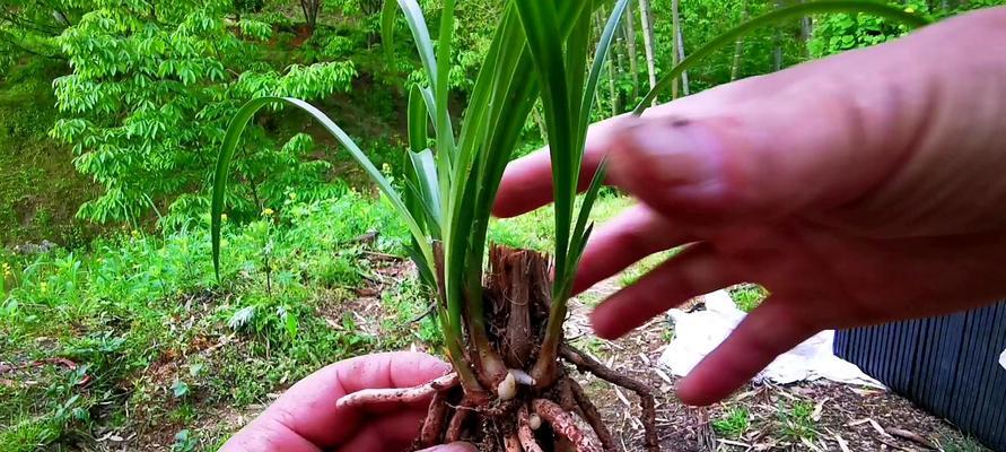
Input: Tell me the distance from the camera to the plant root @ <397, 393>. Report lengths in centimetres. No need to be exact. Digits only.
Output: 28
Input: The plant root @ <397, 393> — real length, in centimetres? No need to be exact. Digits only.
Output: 5
Input: Looking at this photo, what's the depth of the long narrow leaf @ <337, 133>, in centimetres? No need to be exact. Digits only.
Output: 26
